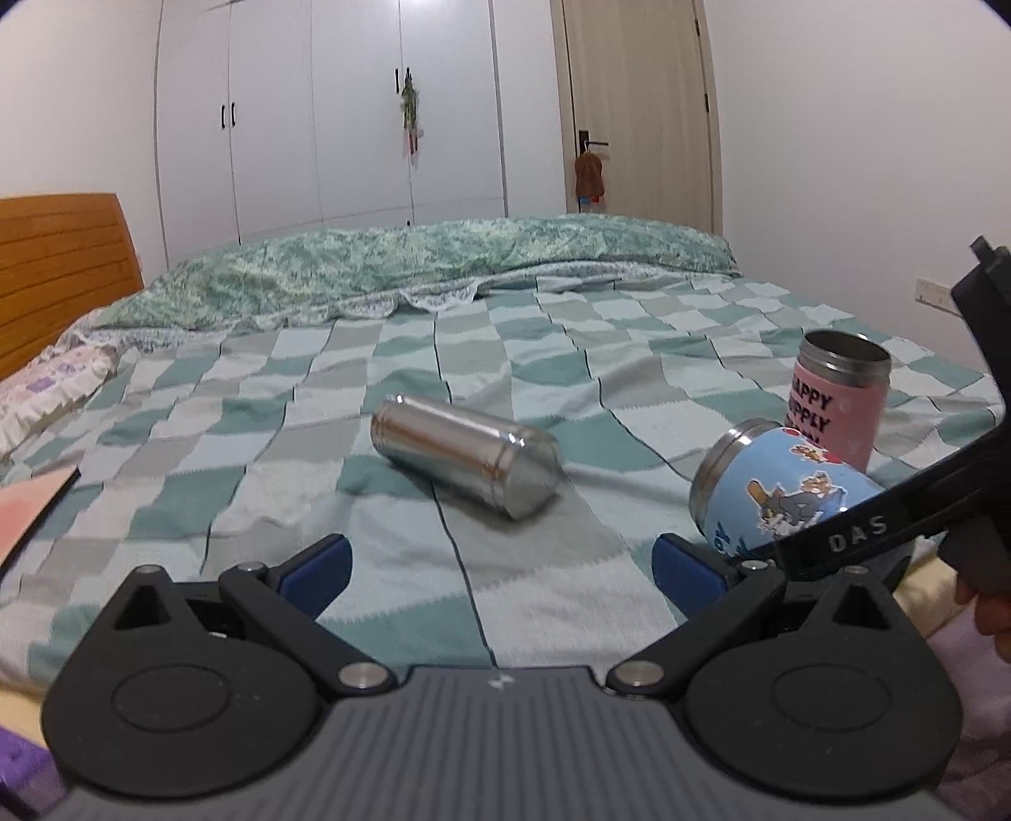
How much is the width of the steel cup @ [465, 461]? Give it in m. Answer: 0.057 m
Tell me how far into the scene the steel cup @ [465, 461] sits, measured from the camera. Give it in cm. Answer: 31.6 cm
